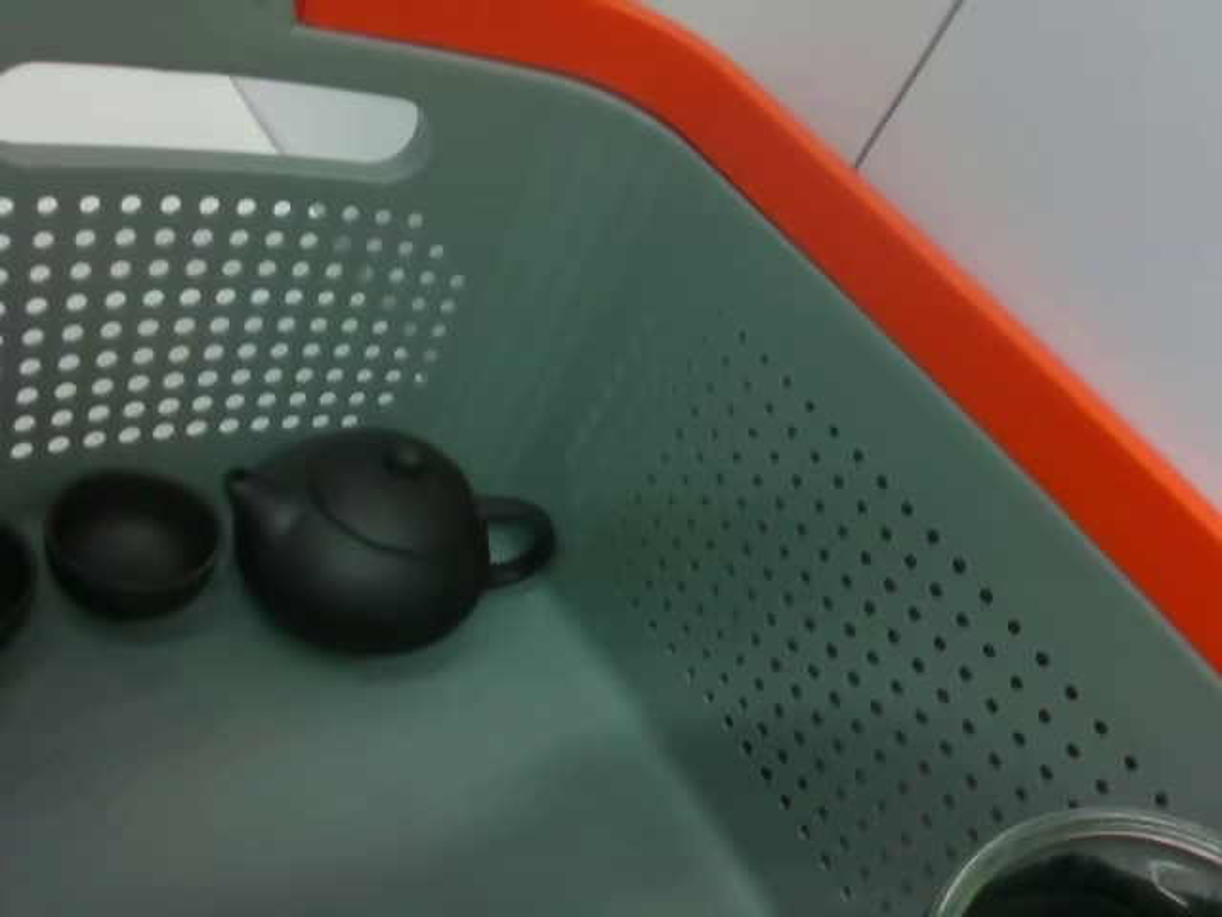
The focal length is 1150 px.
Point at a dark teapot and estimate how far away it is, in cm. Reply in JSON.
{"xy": [375, 547], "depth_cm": 34.0}
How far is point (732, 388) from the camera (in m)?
0.343
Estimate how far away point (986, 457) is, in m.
0.286
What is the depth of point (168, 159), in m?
0.294
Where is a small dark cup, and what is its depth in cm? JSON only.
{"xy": [132, 541], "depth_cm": 34.8}
